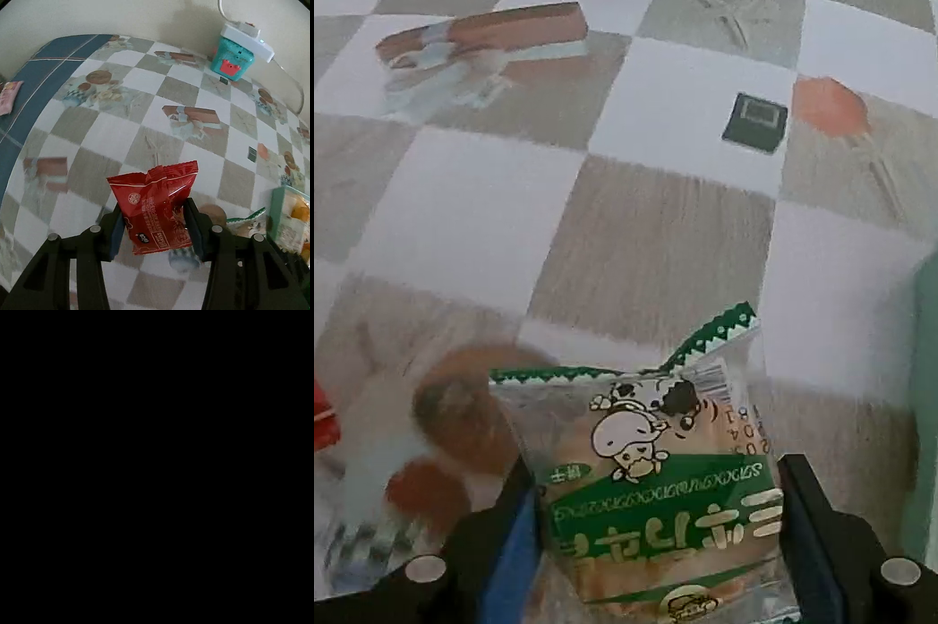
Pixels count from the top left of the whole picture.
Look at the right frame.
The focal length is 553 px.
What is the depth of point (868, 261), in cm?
16.8
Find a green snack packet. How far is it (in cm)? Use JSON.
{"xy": [660, 496], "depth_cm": 10.2}
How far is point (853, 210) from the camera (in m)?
0.174
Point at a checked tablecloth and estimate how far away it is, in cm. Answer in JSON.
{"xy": [646, 245], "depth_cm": 16.7}
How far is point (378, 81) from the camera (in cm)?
19.0
